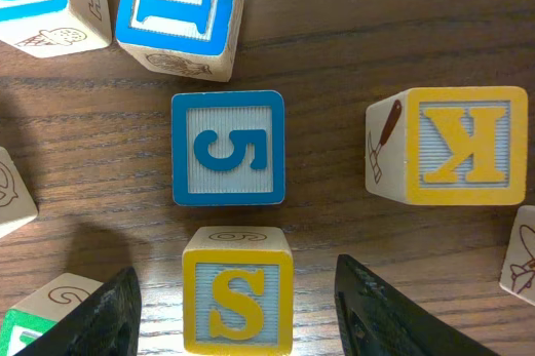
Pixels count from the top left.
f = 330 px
Lining up with the green block — what's the left/right and up/down move for the gripper? Measure in centimeters. 5.7 cm left, 0.9 cm down.
What's the distance to the green block from the camera position? Measure in centimeters. 9.3 cm.
